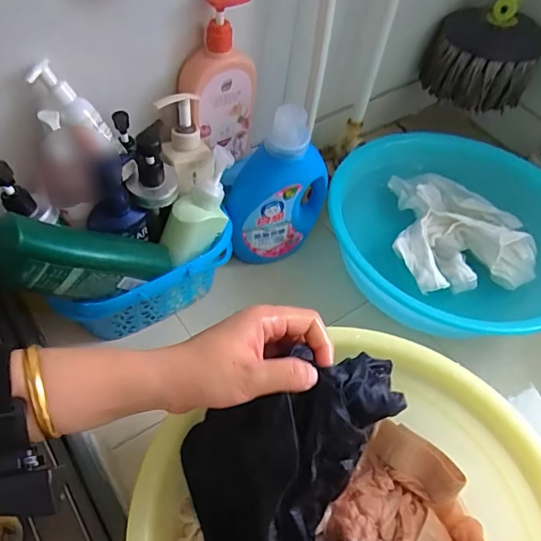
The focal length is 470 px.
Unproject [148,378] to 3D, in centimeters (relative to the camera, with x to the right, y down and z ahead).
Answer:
(-7.7, 6.8, 28.3)

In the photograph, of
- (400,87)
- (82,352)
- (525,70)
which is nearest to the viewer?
(82,352)

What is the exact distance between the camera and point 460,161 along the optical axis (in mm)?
819

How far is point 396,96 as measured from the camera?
930mm

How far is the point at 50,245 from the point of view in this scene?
1.475ft

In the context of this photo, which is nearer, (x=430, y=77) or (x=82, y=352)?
(x=82, y=352)

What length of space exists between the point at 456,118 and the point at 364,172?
364 mm

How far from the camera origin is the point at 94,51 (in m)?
0.51

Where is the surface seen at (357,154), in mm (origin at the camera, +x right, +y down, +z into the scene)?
(131, -176, 765)

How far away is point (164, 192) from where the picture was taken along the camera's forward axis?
54.6cm

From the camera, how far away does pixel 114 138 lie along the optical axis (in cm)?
53.4

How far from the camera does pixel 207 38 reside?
574mm

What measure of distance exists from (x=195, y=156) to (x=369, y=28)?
344 millimetres

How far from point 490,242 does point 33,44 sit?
628 mm

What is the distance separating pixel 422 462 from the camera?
1.683ft

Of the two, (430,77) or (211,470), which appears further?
(430,77)

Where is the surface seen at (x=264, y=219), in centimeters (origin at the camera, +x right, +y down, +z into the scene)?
(-1.1, -6.7, 66.1)

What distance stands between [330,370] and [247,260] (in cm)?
41.5

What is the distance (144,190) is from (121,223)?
0.159 ft

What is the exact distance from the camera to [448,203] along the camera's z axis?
79.0 cm

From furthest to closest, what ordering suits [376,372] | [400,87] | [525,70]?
[400,87] → [525,70] → [376,372]

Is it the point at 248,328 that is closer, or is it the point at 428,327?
the point at 248,328

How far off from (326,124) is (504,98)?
0.945ft
